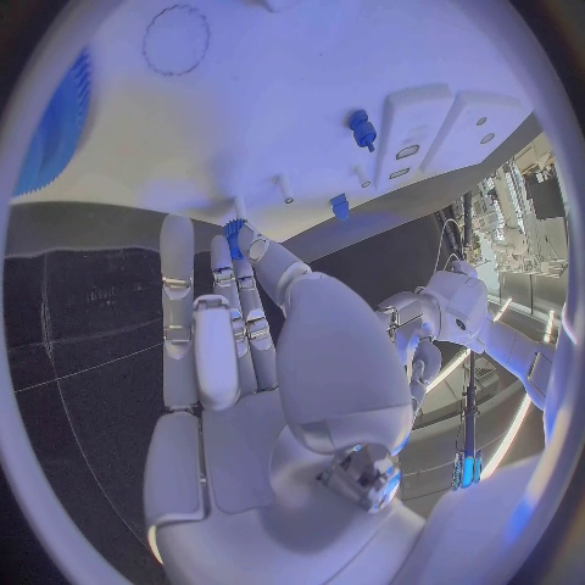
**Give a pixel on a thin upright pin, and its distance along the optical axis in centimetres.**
(288, 188), 12 cm

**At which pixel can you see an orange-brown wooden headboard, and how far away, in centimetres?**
I can't find the orange-brown wooden headboard in this picture.

